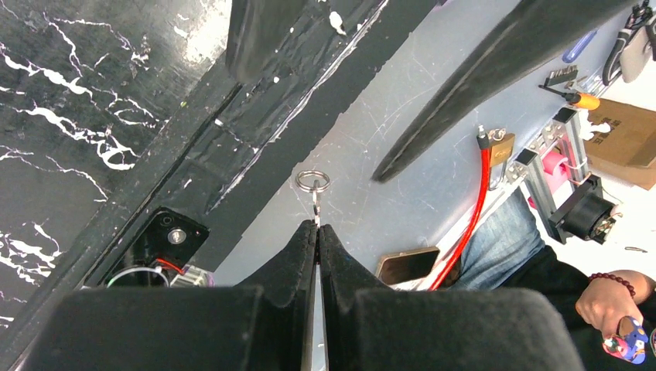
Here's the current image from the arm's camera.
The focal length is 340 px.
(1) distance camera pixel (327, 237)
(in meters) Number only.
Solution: 0.120
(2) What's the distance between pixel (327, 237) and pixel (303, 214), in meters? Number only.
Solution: 0.353
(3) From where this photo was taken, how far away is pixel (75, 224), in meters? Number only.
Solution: 0.336
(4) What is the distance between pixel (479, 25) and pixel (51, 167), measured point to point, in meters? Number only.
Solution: 0.527
